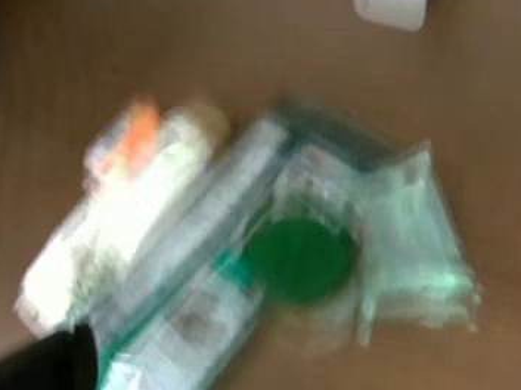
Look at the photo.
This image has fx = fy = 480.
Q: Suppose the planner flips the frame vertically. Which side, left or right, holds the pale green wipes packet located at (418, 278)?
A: right
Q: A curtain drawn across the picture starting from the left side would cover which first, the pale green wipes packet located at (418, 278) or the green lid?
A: the green lid
